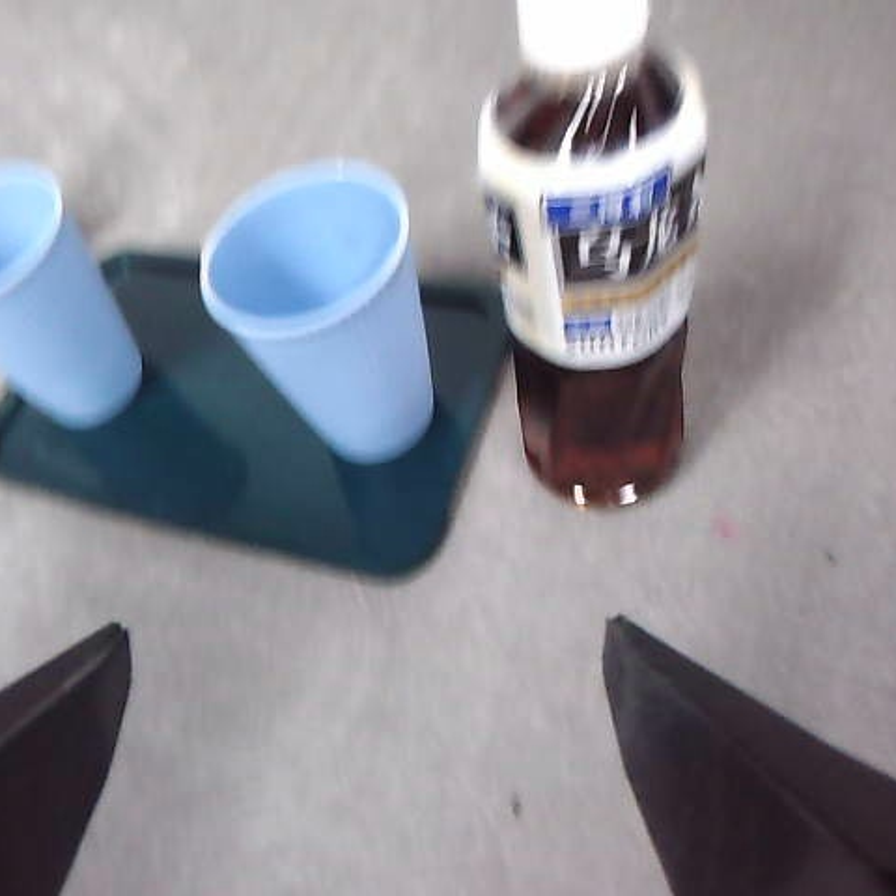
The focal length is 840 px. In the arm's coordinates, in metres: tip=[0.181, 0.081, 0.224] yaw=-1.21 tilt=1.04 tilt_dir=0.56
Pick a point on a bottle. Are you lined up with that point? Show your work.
Bottle: at (594, 144)
Going straight down, the gripper lands at: (557, 892)
Gap right in the image ≈ 0.050 m
Gap up in the image ≈ 0.136 m
Image right, in the arm's axes = (cos(yaw), sin(yaw)) = (cos(-1.21), sin(-1.21)) = (0.353, -0.936)
Image up, in the arm's axes = (-sin(yaw), cos(yaw)) = (0.936, 0.353)
Move = gap right × image right + gap up × image up = 0.050 × (0.353, -0.936) + 0.136 × (0.936, 0.353) = (0.145, 0.001) m
New position = tip + move = (0.181, 0.081) + (0.145, 0.001) = (0.326, 0.082) m
Length of the move = √(0.145² + 0.001²) = 0.145 m
Lined up (within 0.02 m)? 0.145 ≥ 0.02, so no
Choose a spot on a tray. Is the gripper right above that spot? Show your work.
Tray: at (211, 456)
Going straight down, the gripper lands at: (557, 892)
Gap right in the image ≈ -0.141 m
Gap up in the image ≈ 0.193 m
Image right, in the arm's axes = (cos(yaw), sin(yaw)) = (cos(-1.21), sin(-1.21)) = (0.353, -0.936)
Image up, in the arm's axes = (-sin(yaw), cos(yaw)) = (0.936, 0.353)
Move = gap right × image right + gap up × image up = -0.141 × (0.353, -0.936) + 0.193 × (0.936, 0.353) = (0.131, 0.200) m
New position = tip + move = (0.181, 0.081) + (0.131, 0.200) = (0.312, 0.281) m
Length of the move = √(0.131² + 0.200²) = 0.239 m
Lined up (within 0.02 m)? 0.239 ≥ 0.02, so no
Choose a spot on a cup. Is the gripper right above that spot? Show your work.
Cup: at (307, 262)
Going straight down, the gripper lands at: (557, 892)
Gap right in the image ≈ -0.066 m
Gap up in the image ≈ 0.235 m
Image right, in the arm's axes = (cos(yaw), sin(yaw)) = (cos(-1.21), sin(-1.21)) = (0.353, -0.936)
Image up, in the arm's axes = (-sin(yaw), cos(yaw)) = (0.936, 0.353)
Move = gap right × image right + gap up × image up = -0.066 × (0.353, -0.936) + 0.235 × (0.936, 0.353) = (0.197, 0.145) m
New position = tip + move = (0.181, 0.081) + (0.197, 0.145) = (0.378, 0.226) m
Length of the move = √(0.197² + 0.145²) = 0.245 m
Lined up (within 0.02 m)? 0.245 ≥ 0.02, so no
